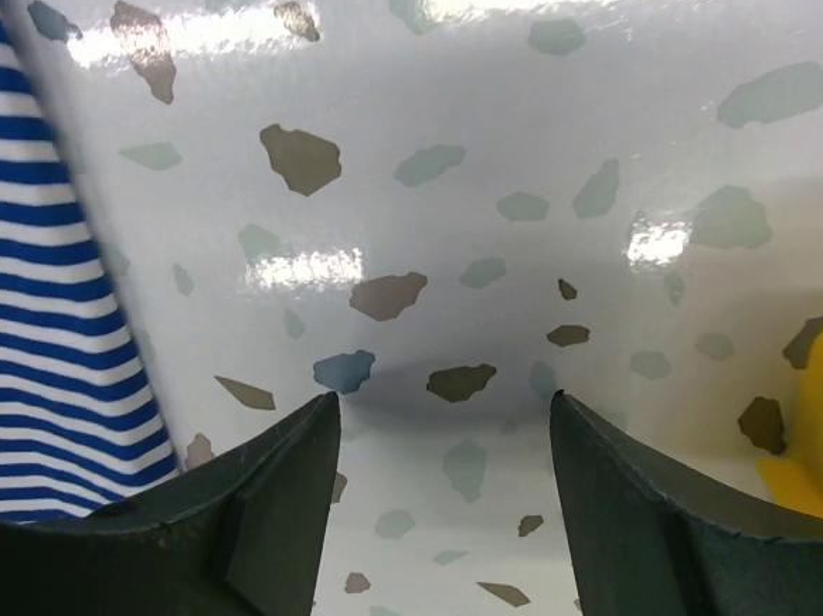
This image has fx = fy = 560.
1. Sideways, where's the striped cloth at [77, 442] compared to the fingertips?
0.115 m left
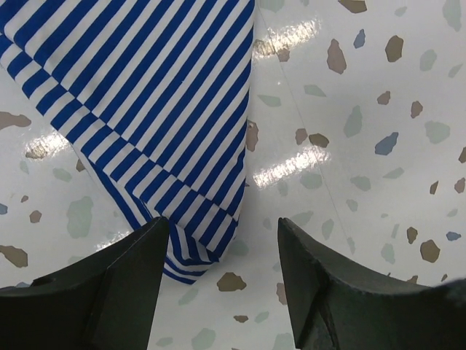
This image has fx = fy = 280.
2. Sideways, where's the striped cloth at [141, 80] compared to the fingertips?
0.047 m left
